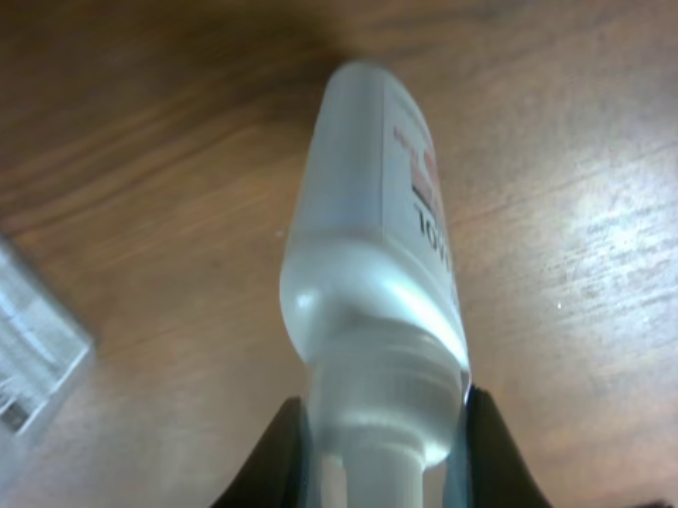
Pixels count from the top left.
Input: distance from camera to the spot at pixel column 132, row 71? A rough figure will do.
Output: about 18 cm
Input: depth of the spot at pixel column 246, row 175
A rough figure will do.
Output: about 20 cm
Input: Report the depth difference of the spot at pixel column 464, row 271 with respect to the spot at pixel column 415, row 96. A rough figure will do.
Output: about 4 cm
